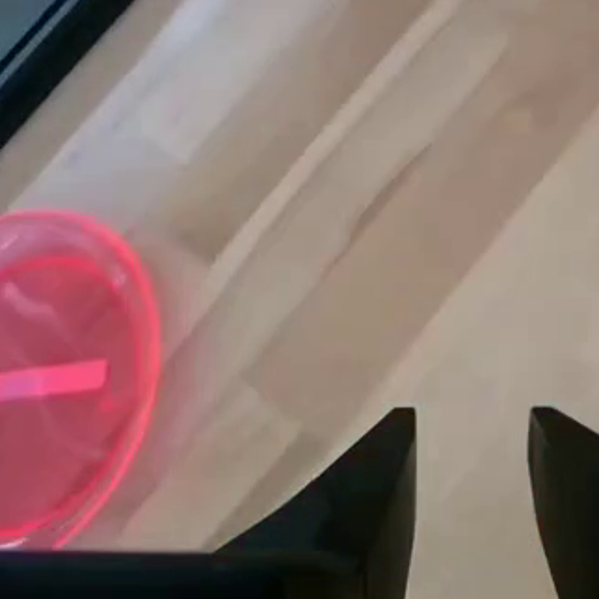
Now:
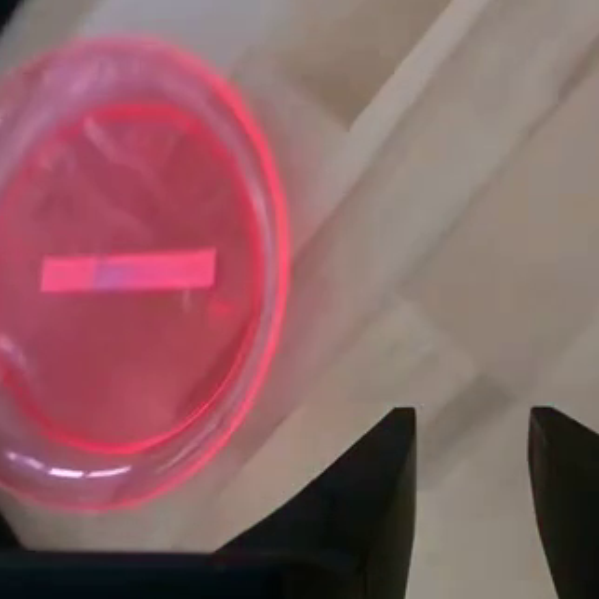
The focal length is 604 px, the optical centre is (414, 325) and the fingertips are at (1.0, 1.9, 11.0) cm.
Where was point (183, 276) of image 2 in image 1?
[79, 382]
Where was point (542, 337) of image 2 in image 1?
[345, 402]
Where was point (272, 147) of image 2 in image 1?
[153, 283]
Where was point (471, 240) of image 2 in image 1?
[295, 339]
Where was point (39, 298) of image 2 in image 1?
out of view
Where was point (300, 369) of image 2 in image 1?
[167, 447]
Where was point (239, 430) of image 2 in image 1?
[114, 502]
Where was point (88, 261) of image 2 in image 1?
out of view
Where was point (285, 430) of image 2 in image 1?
[152, 500]
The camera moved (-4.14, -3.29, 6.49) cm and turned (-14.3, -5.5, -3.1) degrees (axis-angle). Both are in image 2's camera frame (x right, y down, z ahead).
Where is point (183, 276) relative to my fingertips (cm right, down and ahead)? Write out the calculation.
Match in image 1: (79, 382)
Lens distortion: small
With the camera's turn undone = (79, 382) rotated by (14.3, 5.5, 3.1) degrees = (150, 215)
Disparity in y = 215 − 276 = -61 px
Pixels from centre = 215 − 325 = -110 px
Depth = (focal length × move down − pixels from centre × move ahead) ÷ disparity = (604 × (-3.29) − (-110) × 6.49) ÷ (-61) = (-1987.16 − (-713.9)) ÷ (-61) = -1273.26 ÷ (-61) = 20.9 cm
Right of the camera = (x − centre x) × depth ÷ focal length = (183 − 414) × 20.9 ÷ 604 = -8.0 cm
Down from the camera = (y − centre y) × depth ÷ focal length = (276 − 325) × 20.9 ÷ 604 = -1.7 cm
From the fingertips = (right, down, depth) − fingertips = (-8.0, -1.7, 20.9) − (1.0, 1.9, 11.0) = (-9.0, -3.6, 9.9) cm
Between the fingers? no
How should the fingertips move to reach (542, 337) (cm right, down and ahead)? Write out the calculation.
Match in image 1: (345, 402)
Lens distortion: small
With the camera's turn undone = (345, 402) rotated by (14.3, 5.5, 3.1) degrees = (404, 248)
Disparity in x = 404 − 542 = -138 px
Pixels from centre = 404 − 414 = -10 px
Depth = (focal length × move right − pixels from centre × move ahead) ÷ disparity = (604 × (-4.14) − (-10) × 6.49) ÷ (-138) = (-2500.56 − (-64.9)) ÷ (-138) = -2435.66 ÷ (-138) = 17.6 cm
Right of the camera = (x − centre x) × depth ÷ focal length = (542 − 414) × 17.6 ÷ 604 = 3.7 cm
Down from the camera = (y − centre y) × depth ÷ focal length = (337 − 325) × 17.6 ÷ 604 = 0.3 cm
From the fingertips = (right, down, depth) − fingertips = (3.7, 0.3, 17.6) − (1.0, 1.9, 11.0) = (2.7, -1.6, 6.6) cm
Between the fingers? no
